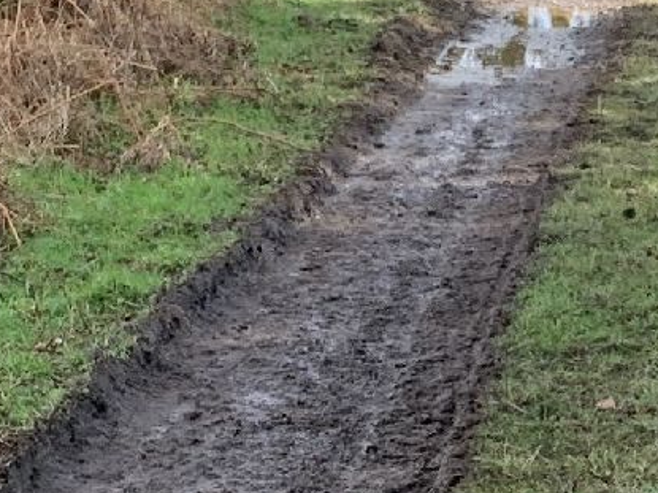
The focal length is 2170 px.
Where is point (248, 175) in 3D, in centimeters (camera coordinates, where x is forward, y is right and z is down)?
(1184, -43, -39)

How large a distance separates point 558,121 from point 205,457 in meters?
6.72

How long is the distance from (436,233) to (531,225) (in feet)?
1.55

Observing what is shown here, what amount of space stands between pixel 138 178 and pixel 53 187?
533 millimetres

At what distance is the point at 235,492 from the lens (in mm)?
7065

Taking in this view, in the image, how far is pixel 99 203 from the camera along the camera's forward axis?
11.0 meters

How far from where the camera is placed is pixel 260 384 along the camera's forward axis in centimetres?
824

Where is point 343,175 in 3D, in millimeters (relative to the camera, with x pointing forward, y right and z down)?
(12133, 84, -399)

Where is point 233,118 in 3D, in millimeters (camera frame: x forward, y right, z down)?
(13329, -575, -786)

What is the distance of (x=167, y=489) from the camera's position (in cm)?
713

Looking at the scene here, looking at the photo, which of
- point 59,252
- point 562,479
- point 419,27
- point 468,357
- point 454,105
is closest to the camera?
point 562,479

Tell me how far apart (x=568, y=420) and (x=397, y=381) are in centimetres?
89

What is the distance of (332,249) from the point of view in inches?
410

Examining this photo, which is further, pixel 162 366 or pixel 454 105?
pixel 454 105

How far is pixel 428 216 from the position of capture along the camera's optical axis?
11.0 meters

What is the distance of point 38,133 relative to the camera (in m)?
12.1

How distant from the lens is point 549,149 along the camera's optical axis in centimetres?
1267

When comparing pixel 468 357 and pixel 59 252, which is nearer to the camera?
pixel 468 357

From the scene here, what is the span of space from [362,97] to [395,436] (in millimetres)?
6995

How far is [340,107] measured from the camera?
45.7ft

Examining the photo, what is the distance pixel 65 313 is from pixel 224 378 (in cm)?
95

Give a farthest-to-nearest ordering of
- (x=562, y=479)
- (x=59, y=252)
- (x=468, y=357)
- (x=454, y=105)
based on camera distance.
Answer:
(x=454, y=105)
(x=59, y=252)
(x=468, y=357)
(x=562, y=479)
